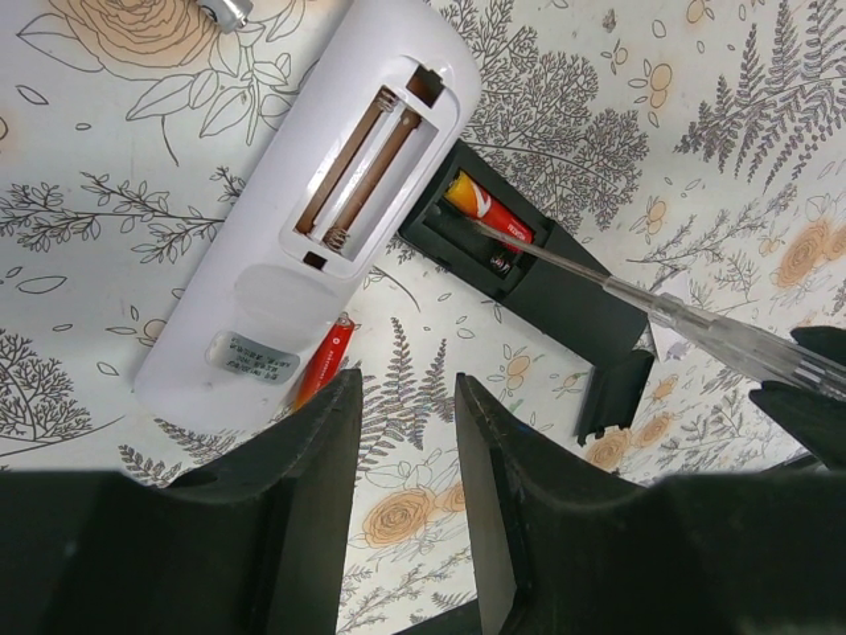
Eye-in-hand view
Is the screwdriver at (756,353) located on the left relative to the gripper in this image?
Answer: no
